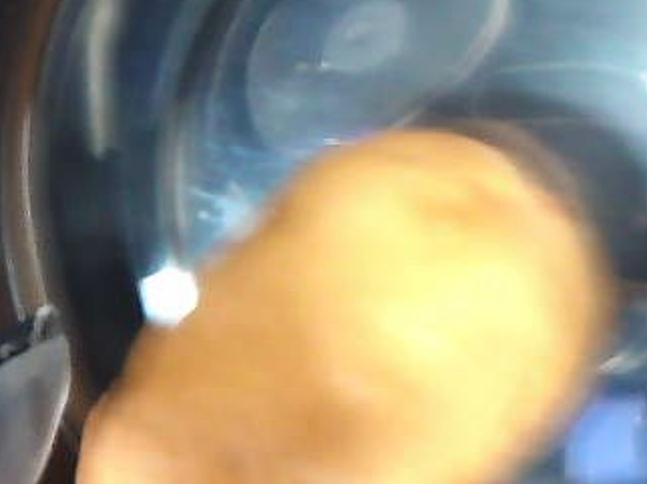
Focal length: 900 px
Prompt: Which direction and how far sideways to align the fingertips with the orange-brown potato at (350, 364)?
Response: left by 0.5 cm

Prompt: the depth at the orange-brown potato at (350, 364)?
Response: 11.9 cm

